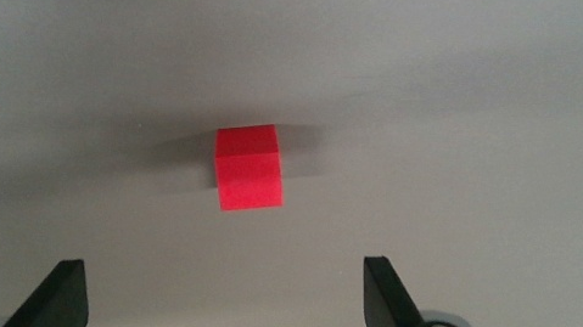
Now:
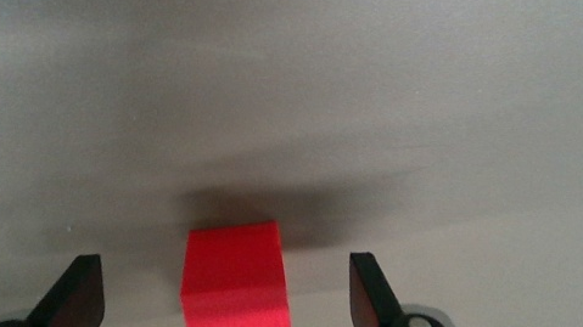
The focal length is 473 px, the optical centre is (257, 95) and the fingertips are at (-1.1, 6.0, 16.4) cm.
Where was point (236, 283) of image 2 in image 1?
[249, 153]
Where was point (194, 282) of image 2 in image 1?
[223, 152]
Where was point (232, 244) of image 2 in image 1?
[246, 135]
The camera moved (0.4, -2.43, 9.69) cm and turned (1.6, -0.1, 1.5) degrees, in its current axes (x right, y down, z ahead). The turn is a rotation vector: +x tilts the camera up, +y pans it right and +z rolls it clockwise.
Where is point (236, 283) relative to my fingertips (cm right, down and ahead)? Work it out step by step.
Match in image 1: (249, 153)
Lens distortion: small
With the camera's turn undone = (249, 153) rotated by (-1.6, 0.1, -1.5) degrees = (251, 167)
Shift in y = 167 - 283 = -116 px
Pixels from centre = 167 - 95 = 72 px
Depth = (focal length * move down - pixels from centre * move ahead) / shift = (473 * (-2.43) - 72 * 9.69) / (-116) = (-1149.39 - 697.68) / (-116) = -1847.07 / (-116) = 15.9 cm
Right of the camera = (x - centre x) * depth / focal length = (236 - 257) * 15.9 / 473 = -0.7 cm
Down from the camera = (y - centre y) * depth / focal length = (283 - 95) * 15.9 / 473 = 6.3 cm
From the fingertips = (right, down, depth) - fingertips = (-0.7, 6.3, 15.9) - (-1.1, 6.0, 16.4) = (0.4, 0.3, -0.5) cm
If I closed now, would that point be between the fingertips? yes
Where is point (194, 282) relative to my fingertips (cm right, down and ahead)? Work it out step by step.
Match in image 1: (223, 152)
Lens distortion: small
With the camera's turn undone = (223, 152) rotated by (-1.6, 0.1, -1.5) degrees = (225, 166)
Shift in y = 166 - 282 = -116 px
Pixels from centre = 166 - 95 = 71 px
Depth = (focal length * move down - pixels from centre * move ahead) / shift = (473 * (-2.43) - 71 * 9.69) / (-116) = (-1149.39 - 687.99) / (-116) = -1837.38 / (-116) = 15.8 cm
Right of the camera = (x - centre x) * depth / focal length = (194 - 257) * 15.8 / 473 = -2.1 cm
Down from the camera = (y - centre y) * depth / focal length = (282 - 95) * 15.8 / 473 = 6.2 cm
From the fingertips = (right, down, depth) - fingertips = (-2.1, 6.2, 15.8) - (-1.1, 6.0, 16.4) = (-1.0, 0.2, -0.6) cm
If I closed now, would that point be between the fingertips? yes
